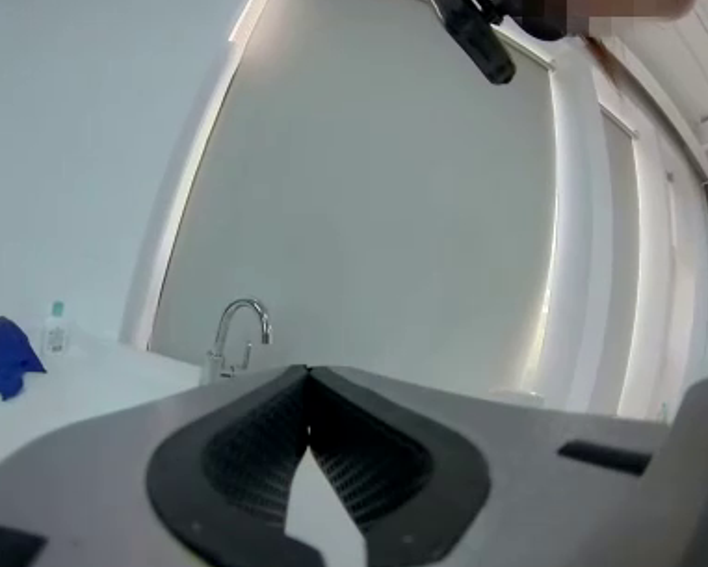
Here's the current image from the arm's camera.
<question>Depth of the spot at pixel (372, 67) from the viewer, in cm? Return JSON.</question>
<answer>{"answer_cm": 91.6}</answer>
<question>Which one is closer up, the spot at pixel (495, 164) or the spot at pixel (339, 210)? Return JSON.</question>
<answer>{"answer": "spot at pixel (339, 210)"}</answer>
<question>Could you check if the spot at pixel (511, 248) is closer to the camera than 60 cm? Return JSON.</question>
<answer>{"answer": false}</answer>
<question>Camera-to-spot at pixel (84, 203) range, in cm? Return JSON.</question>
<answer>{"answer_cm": 51.3}</answer>
